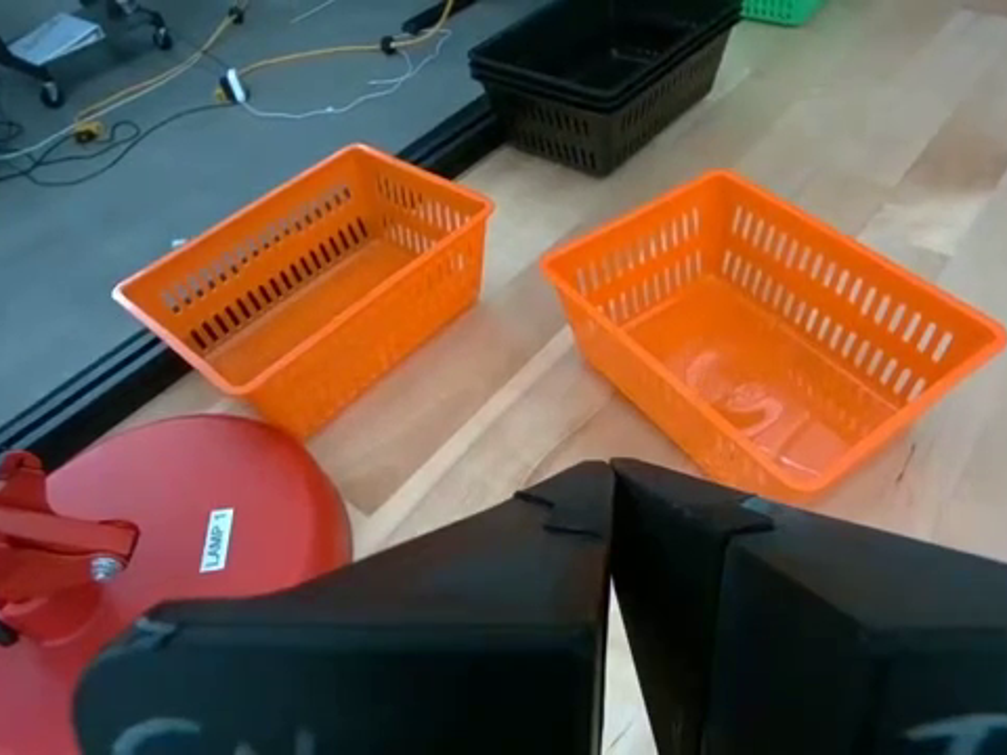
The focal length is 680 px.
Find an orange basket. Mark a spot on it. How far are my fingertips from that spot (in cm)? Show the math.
Where the fingertips would meet: pixel (604, 501), depth ≈ 11.0 cm
Orange basket: pixel (775, 342), depth ≈ 32.6 cm
Ahead = object depth − fingertip depth = 32.6 − 11.0 = 21.6 cm
Right of the fingertips ≈ 10.2 cm
Down from the fingertips ≈ -3.8 cm
Total distance = √(ahead² + right² + down²) = √(21.6² + 10.2² + (-3.8)²) = 24.2 cm
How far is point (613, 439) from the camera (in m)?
0.30
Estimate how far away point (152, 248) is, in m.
1.81
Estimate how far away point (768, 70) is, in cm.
50.5
